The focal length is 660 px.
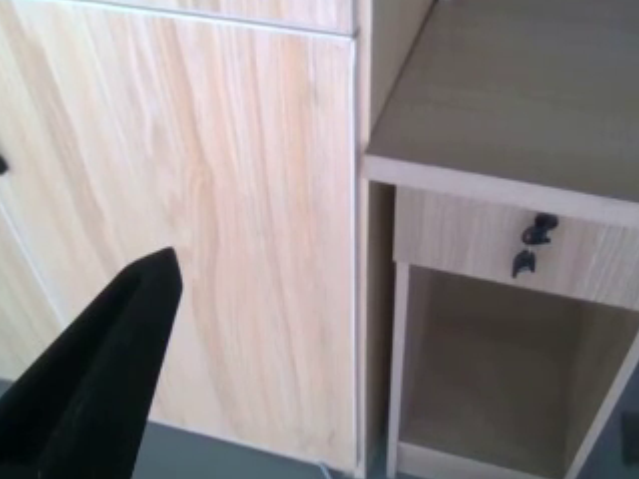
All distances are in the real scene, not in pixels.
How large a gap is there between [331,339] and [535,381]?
17.54 inches

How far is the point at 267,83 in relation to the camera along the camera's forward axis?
0.588 meters

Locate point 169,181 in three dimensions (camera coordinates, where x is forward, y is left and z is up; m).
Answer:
(0.706, 0.154, 0.058)

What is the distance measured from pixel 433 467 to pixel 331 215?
0.569m

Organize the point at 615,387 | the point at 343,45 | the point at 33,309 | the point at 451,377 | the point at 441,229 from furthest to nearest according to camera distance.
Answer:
1. the point at 451,377
2. the point at 33,309
3. the point at 615,387
4. the point at 441,229
5. the point at 343,45

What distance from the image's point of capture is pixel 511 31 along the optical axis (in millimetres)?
754

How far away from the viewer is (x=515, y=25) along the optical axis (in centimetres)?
76.3

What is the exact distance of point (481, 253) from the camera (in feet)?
2.150

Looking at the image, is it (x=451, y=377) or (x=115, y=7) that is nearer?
(x=115, y=7)

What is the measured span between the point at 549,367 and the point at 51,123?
833 millimetres

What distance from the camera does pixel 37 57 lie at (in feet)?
2.130

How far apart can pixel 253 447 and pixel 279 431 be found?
3.67 inches

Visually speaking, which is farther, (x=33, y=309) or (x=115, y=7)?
(x=33, y=309)

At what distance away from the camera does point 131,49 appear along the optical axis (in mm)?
609

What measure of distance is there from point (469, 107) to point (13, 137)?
48.1cm

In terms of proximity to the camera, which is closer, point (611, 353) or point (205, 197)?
point (205, 197)

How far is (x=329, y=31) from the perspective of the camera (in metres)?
0.540

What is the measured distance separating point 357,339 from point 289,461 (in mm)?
424

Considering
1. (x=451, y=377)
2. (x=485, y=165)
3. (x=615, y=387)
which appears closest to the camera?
(x=485, y=165)

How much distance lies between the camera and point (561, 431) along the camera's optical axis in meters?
1.001

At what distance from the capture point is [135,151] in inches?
27.27

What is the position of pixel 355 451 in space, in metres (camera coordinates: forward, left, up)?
(0.980, -0.057, -0.325)

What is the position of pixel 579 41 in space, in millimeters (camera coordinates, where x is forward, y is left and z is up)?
(736, -293, 221)
